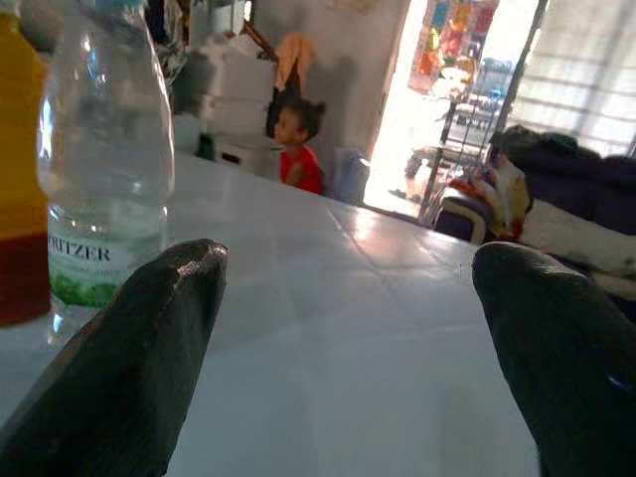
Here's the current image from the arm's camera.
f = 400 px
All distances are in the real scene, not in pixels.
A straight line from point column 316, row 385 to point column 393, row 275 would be 0.206 meters long.
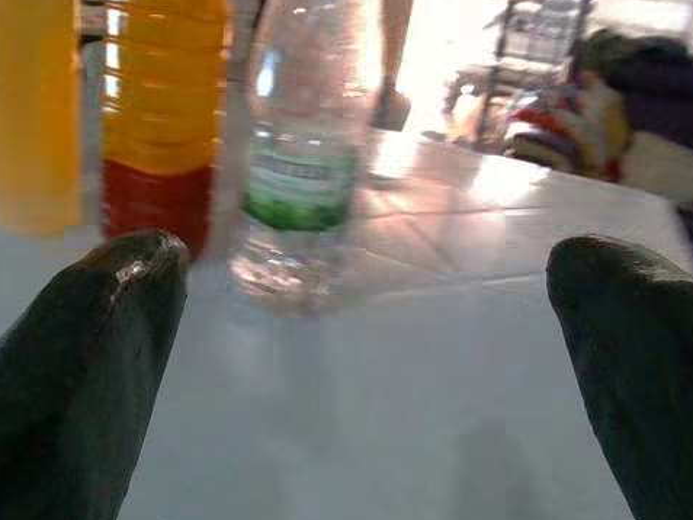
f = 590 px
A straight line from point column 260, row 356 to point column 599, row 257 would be 0.206 meters long.
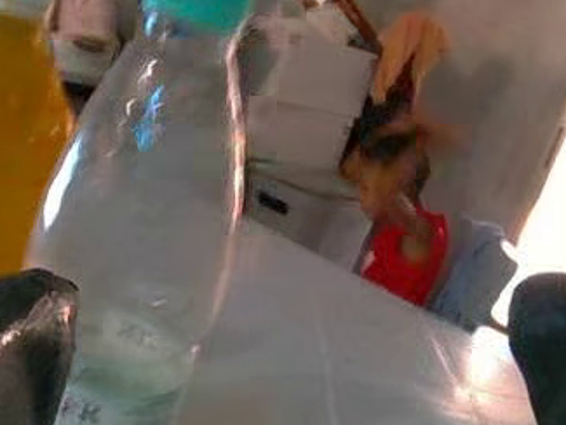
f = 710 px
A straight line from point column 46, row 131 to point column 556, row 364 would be 0.198 meters long.
